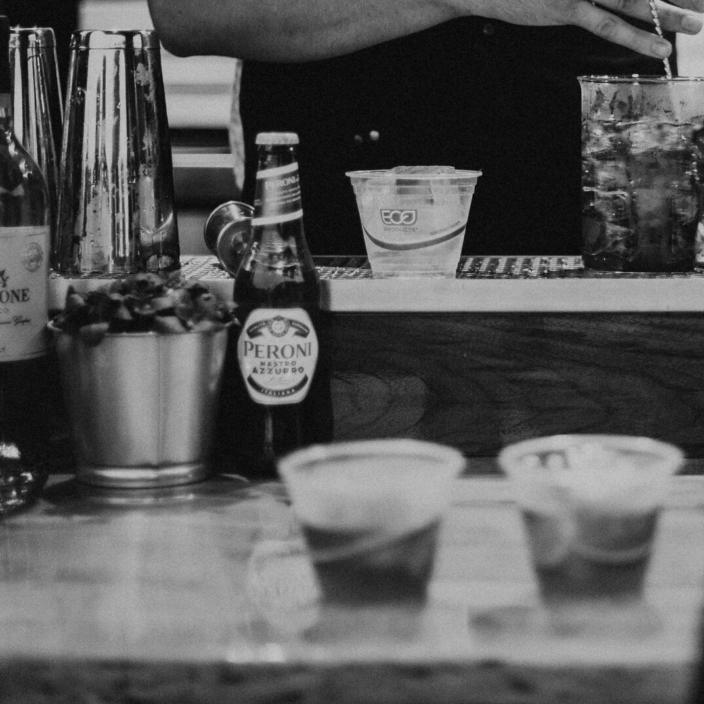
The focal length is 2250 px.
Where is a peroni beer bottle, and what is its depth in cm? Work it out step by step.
Location: (274, 330)
Endpoints: (267, 478), (284, 133)
Apparent size = sqrt((284 - 267)**2 + (478 - 133)**2) = 345 px
True size ~ 22.3 cm
Distance from the camera = focal length * true size / apparent size = 2250 * 22.3 / 345 = 145.4 cm
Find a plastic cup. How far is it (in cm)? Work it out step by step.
Location: (591, 509)
Endpoints: (589, 435), (589, 597)
Apparent size = 597 - 435 = 162 px
True size ~ 9.0 cm
Distance from the camera = focal length * true size / apparent size = 2250 * 9.0 / 162 = 125.0 cm
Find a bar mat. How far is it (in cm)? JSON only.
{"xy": [576, 266], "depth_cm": 165.4}
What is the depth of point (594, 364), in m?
1.53
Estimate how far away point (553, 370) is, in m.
1.53
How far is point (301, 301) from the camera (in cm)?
144.9
